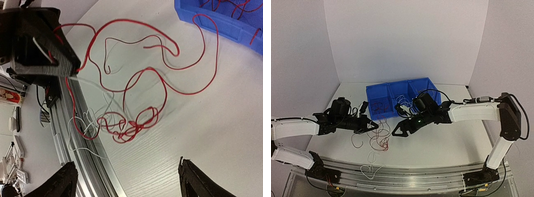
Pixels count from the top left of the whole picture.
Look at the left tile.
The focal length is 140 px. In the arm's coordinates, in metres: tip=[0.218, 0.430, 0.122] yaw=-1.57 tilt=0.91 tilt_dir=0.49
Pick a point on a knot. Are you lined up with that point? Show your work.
Knot: pixel (136, 127)
Where the gripper would land if lowered vertically: (171, 154)
Offset right in the picture ≈ -0.057 m
Offset up in the picture ≈ 0.047 m
Picture right, in the arm's axes = (cos(yaw), sin(yaw)) = (cos(-1.57), sin(-1.57)) = (0.001, -1.000)
Picture up, in the arm's axes = (-sin(yaw), cos(yaw)) = (1.000, 0.001)
Move = offset right × picture right + offset up × picture up = -0.057 × (0.001, -1.000) + 0.047 × (1.000, 0.001) = (0.047, 0.057) m
Goal = tip + move = (0.218, 0.430) + (0.047, 0.057) = (0.265, 0.487) m
Distance to move = √(0.047² + 0.057²) = 0.074 m
Lined up (within 0.02 m)? 0.074 ≥ 0.02, so no
